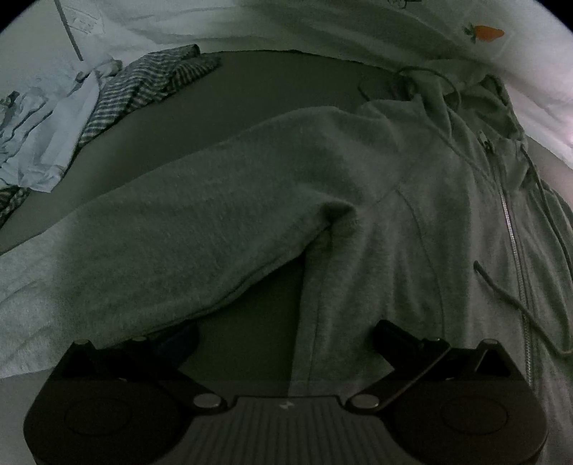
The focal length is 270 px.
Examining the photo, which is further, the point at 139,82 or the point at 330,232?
the point at 139,82

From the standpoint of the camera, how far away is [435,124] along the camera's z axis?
0.733ft

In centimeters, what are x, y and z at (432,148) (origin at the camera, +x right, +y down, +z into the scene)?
(13.9, -10.4, 21.1)

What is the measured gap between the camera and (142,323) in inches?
5.87

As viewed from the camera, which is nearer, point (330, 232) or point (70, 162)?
point (330, 232)

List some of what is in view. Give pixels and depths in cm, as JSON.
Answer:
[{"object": "bed", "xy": [258, 93], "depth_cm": 27.5}]

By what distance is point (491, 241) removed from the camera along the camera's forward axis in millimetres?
161

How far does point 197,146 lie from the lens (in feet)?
0.739

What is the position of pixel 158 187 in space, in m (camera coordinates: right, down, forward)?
(-0.108, -0.060, 0.201)

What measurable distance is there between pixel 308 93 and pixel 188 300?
269 mm

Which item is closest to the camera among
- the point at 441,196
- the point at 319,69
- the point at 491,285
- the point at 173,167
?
the point at 491,285

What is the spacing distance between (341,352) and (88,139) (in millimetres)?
351

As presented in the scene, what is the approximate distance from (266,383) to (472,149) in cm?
28.8

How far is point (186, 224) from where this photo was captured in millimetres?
184

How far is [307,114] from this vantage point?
21.2 centimetres

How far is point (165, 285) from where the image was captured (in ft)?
0.530

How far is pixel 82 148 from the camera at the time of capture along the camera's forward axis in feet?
0.775

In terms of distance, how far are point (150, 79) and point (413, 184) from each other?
338 mm
